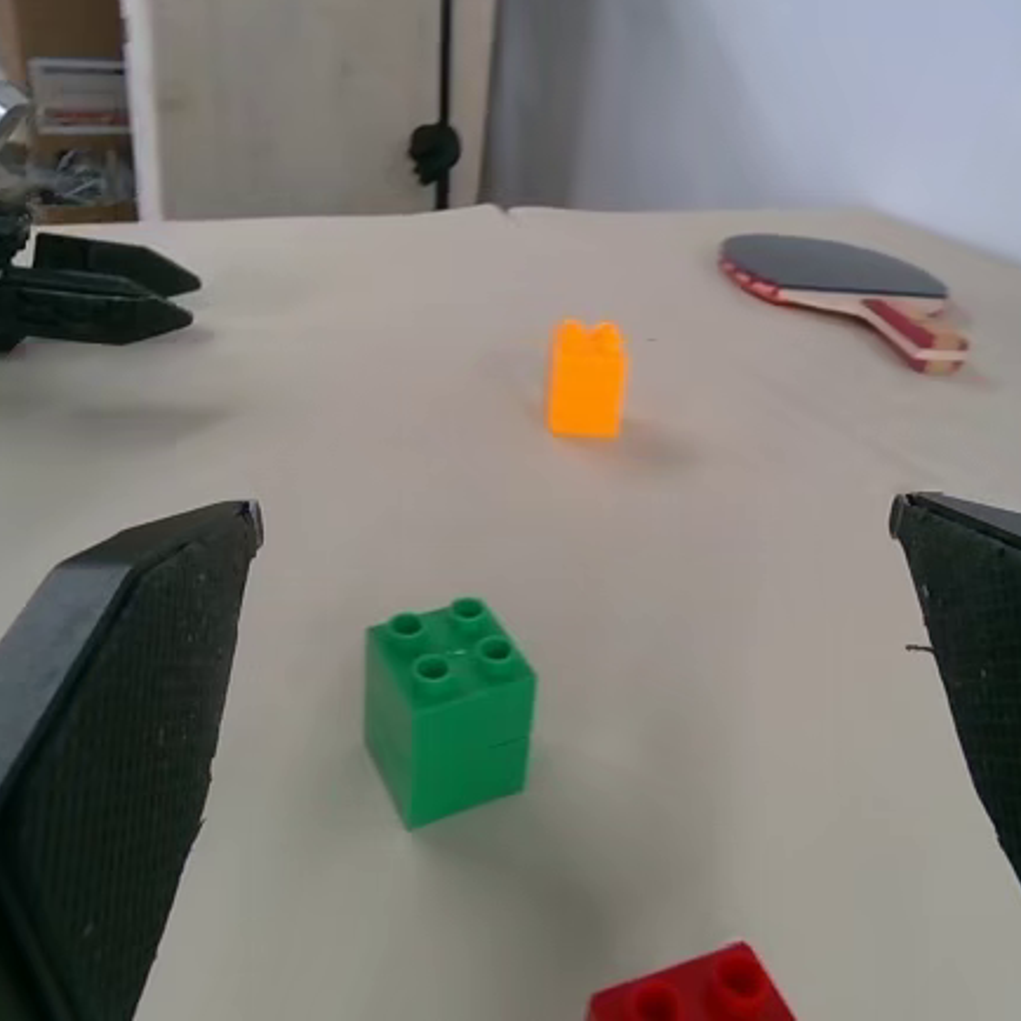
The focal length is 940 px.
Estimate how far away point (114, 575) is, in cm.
7.3
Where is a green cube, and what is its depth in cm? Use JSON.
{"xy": [452, 711], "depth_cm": 20.8}
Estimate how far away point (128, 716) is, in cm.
7.0
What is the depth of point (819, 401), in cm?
47.3
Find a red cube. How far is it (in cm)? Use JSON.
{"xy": [697, 989], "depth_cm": 15.2}
